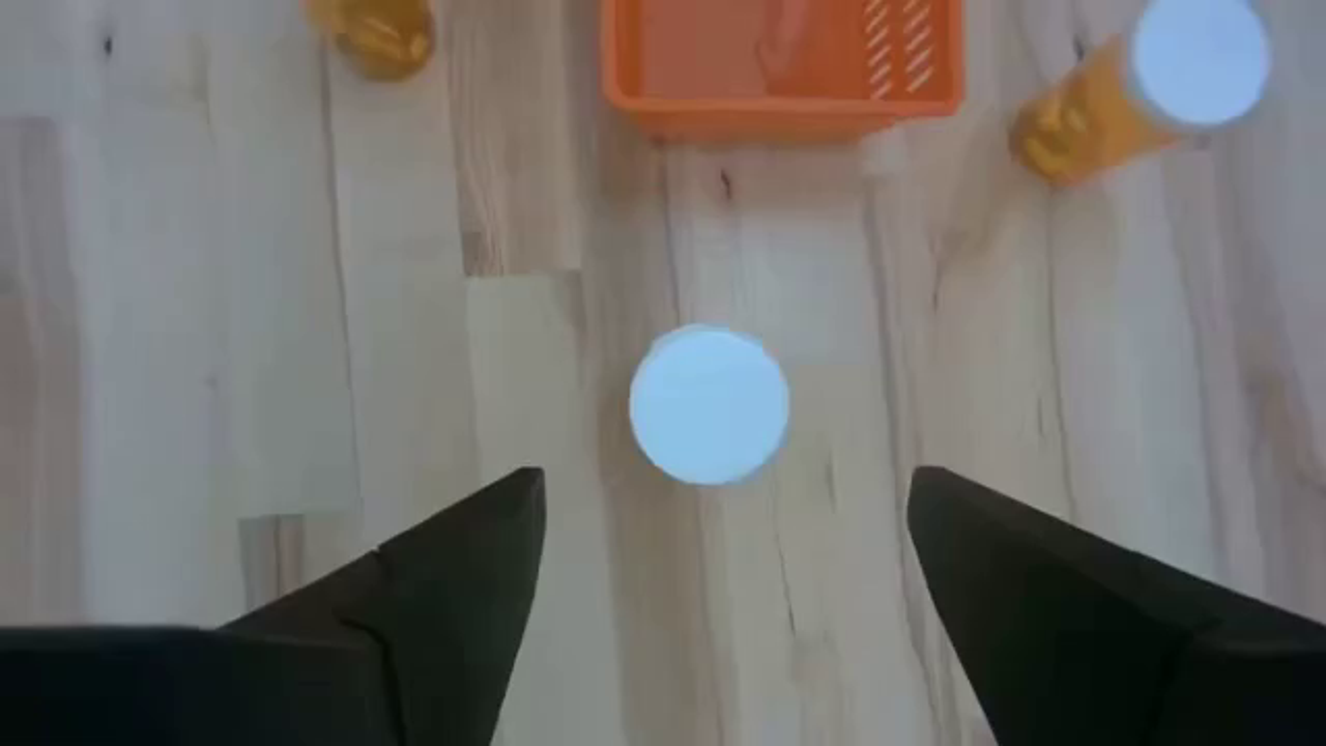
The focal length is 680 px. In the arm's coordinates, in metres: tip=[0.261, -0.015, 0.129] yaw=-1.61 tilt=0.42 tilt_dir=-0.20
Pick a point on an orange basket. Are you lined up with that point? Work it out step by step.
Orange basket: pixel (726, 69)
Going straight down, the gripper lands at: (680, 459)
Error right in the picture ~ 0.023 m
Error up in the picture ~ 0.146 m
Picture right, in the arm's axes = (cos(yaw), sin(yaw)) = (cos(-1.61), sin(-1.61)) = (-0.039, -0.999)
Picture up, in the arm's axes = (-sin(yaw), cos(yaw)) = (0.999, -0.039)
Move = error right * picture right + error up * picture up = 0.023 * (-0.039, -0.999) + 0.146 * (0.999, -0.039) = (0.145, -0.029) m
Target = tip + move = (0.261, -0.015) + (0.145, -0.029) = (0.406, -0.044) m
Distance to move = sqrt(0.145**2 + (-0.029)**2) = 0.148 m
Lined up (within 0.02 m)? 0.148 >= 0.02, so no
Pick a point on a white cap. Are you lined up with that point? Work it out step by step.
White cap: pixel (711, 384)
Going straight down, the gripper lands at: (680, 459)
Error right in the picture ~ 0.008 m
Error up in the picture ~ 0.021 m
Picture right, in the arm's axes = (cos(yaw), sin(yaw)) = (cos(-1.61), sin(-1.61)) = (-0.039, -0.999)
Picture up, in the arm's axes = (-sin(yaw), cos(yaw)) = (0.999, -0.039)
Move = error right * picture right + error up * picture up = 0.008 * (-0.039, -0.999) + 0.021 * (0.999, -0.039) = (0.021, -0.009) m
Target = tip + move = (0.261, -0.015) + (0.021, -0.009) = (0.282, -0.024) m
Distance to move = sqrt(0.021**2 + (-0.009)**2) = 0.023 m
Lined up (within 0.02 m)? 0.023 >= 0.02, so no
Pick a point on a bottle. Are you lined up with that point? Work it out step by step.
Bottle: pixel (1167, 83)
Going straight down, the gripper lands at: (680, 459)
Error right in the picture ~ 0.150 m
Error up in the picture ~ 0.115 m
Picture right, in the arm's axes = (cos(yaw), sin(yaw)) = (cos(-1.61), sin(-1.61)) = (-0.039, -0.999)
Picture up, in the arm's axes = (-sin(yaw), cos(yaw)) = (0.999, -0.039)
Move = error right * picture right + error up * picture up = 0.150 * (-0.039, -0.999) + 0.115 * (0.999, -0.039) = (0.109, -0.154) m
Target = tip + move = (0.261, -0.015) + (0.109, -0.154) = (0.370, -0.169) m
Distance to move = sqrt(0.109**2 + (-0.154)**2) = 0.189 m
Lined up (within 0.02 m)? 0.189 >= 0.02, so no
